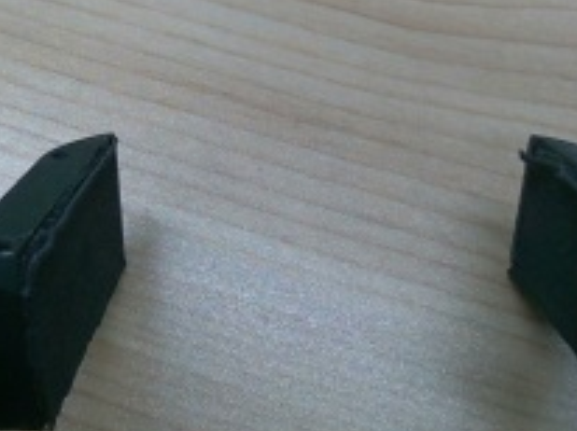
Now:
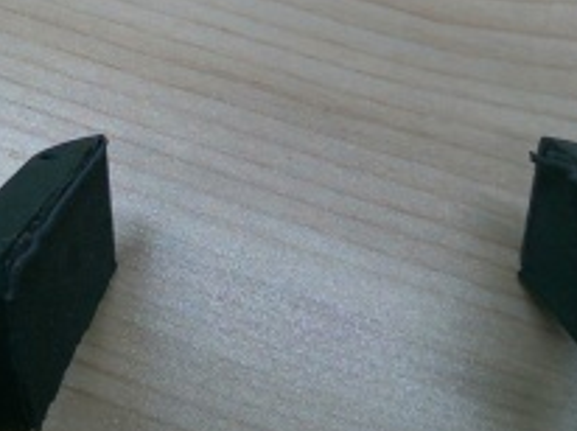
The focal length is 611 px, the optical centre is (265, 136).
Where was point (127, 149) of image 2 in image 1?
hidden
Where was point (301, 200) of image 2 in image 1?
[272, 211]
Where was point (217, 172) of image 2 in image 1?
[187, 185]
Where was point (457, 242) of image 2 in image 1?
[429, 250]
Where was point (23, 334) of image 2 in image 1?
on the gripper
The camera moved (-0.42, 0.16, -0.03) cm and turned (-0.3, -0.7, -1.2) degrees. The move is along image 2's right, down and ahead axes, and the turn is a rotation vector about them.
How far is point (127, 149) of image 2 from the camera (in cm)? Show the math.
In image 1: hidden, so can't triangulate
Depth by eye ≈ 11.6 cm
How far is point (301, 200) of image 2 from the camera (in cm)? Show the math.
In image 1: (272, 211)
Lens distortion: small
Corrected for the turn = (272, 211) rotated by (0.3, 0.7, 1.2) degrees = (278, 208)
Disparity in x = 278 − 301 = -23 px
Pixels from centre = 278 − 265 = 13 px
Depth = (focal length × move right − pixels from centre × move ahead) ÷ disparity = (611 × (-0.42) − 13 × (-0.03)) ÷ (-23) = (-256.62 − (-0.39)) ÷ (-23) = -256.23 ÷ (-23) = 11.1 cm
